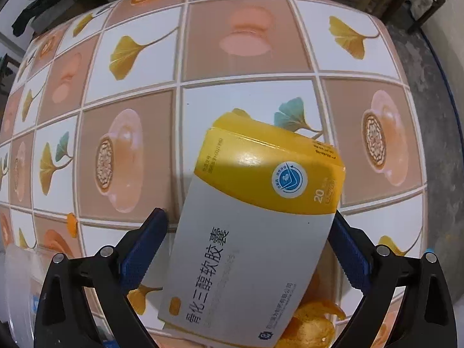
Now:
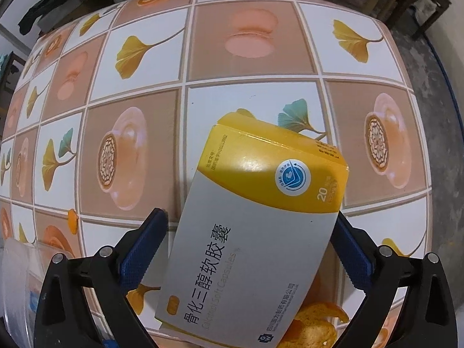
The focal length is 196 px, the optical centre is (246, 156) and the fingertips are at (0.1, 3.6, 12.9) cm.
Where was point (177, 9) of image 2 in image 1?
[171, 7]
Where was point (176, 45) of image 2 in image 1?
[170, 45]
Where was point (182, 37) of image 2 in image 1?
[176, 37]
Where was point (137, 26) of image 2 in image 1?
[130, 26]
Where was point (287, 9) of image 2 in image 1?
[283, 6]
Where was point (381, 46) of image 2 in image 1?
[378, 43]
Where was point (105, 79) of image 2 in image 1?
[99, 80]
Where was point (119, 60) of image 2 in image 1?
[113, 61]
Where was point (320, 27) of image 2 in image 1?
[315, 24]
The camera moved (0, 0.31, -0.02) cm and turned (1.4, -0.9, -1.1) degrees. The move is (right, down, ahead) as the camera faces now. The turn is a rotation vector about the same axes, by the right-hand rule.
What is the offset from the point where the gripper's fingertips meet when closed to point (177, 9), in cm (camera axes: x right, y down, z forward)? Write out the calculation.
In image 1: (171, 7)
Lens distortion: too large to triangulate
Depth ≈ 14.8 cm
Right of the camera ≈ -6.9 cm
Down from the camera ≈ -15.0 cm
Offset = (right, down, depth) − fingertips = (-6.9, -15.0, 14.8) − (0.1, 3.6, 12.9) = (-7.0, -18.6, 1.9) cm
Between the fingers? no
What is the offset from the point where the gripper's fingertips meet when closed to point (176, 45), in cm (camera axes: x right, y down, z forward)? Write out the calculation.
In image 1: (170, 45)
Lens distortion: too large to triangulate
Depth ≈ 13.7 cm
Right of the camera ≈ -5.8 cm
Down from the camera ≈ -9.3 cm
Offset = (right, down, depth) − fingertips = (-5.8, -9.3, 13.7) − (0.1, 3.6, 12.9) = (-5.9, -12.9, 0.8) cm
Between the fingers? no
